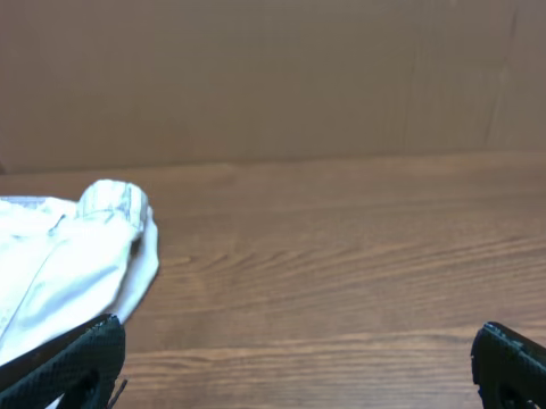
Query: Tell me how far into the scene the spot at column 49, row 203 sits, measured from the camera. I need it in m. Leave out the unit.
Result: 0.433
Query: How far does the spot at column 174, row 92 sit from the spot at column 39, row 183? I need it in m. Leave out the unit.
Result: 0.256
Query: Determine whether the spot at column 407, row 235 is positioned at a distance of less than 0.17 m from the camera.
Result: Nope
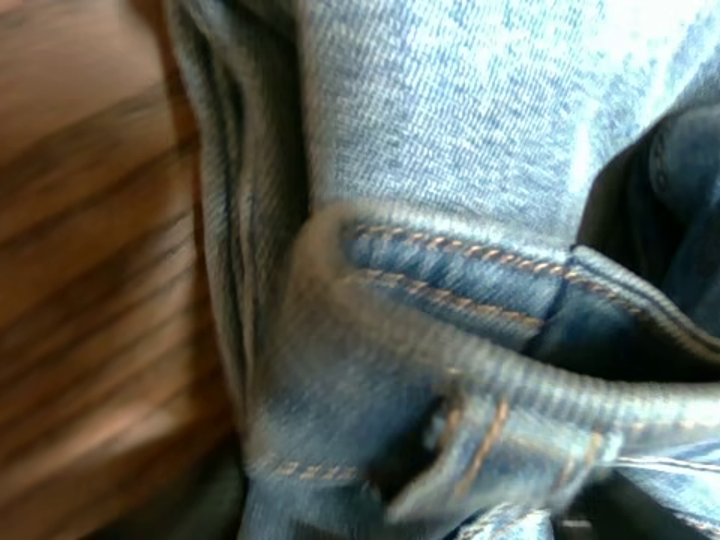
Query: Tell me how far into the scene the spot at column 140, row 486 sits, measured from the camera. I need it in m. Leave out the unit.
Result: 0.093
Query: How far does the spot at column 108, row 302 sit from the spot at column 140, row 486? I need it in m. Leave out the unit.
Result: 0.036
Query: Determine whether the spot at column 108, row 483 is positioned at a distance of less than 0.2 m from the camera.
Result: Yep
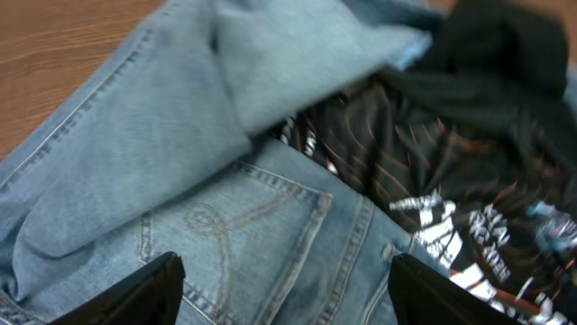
Query: Tell me how far into the scene the spot at column 215, row 153 sits, measured from the camera. I need it in m. Leave out the unit.
Result: 0.216
Query: How far does the spot at column 318, row 18 sit from the spot at column 220, row 99? I need it in m. Leave out the unit.
Result: 0.099
Query: Determine whether the spot at column 318, row 18 is positioned at a distance of less than 0.4 m from the camera.
Result: Yep
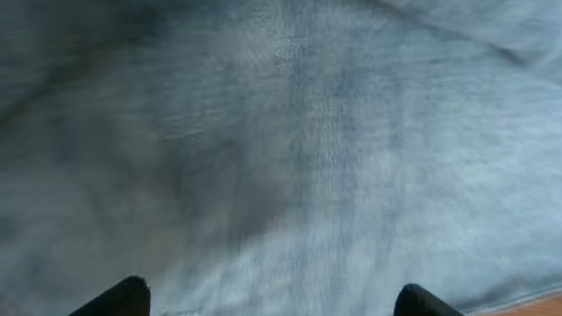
Query: Tell me how far into the scene the spot at column 145, row 166 sits, measured from the camera. I need it in m. Leave out the unit.
Result: 0.134
Query: How far does the spot at column 225, row 152 sit from the spot at column 18, row 152? I need it in m. Leave out the unit.
Result: 0.070
Query: Determine whether the spot at column 343, row 82 is positioned at a distance of less than 0.2 m from the camera.
Result: Yep
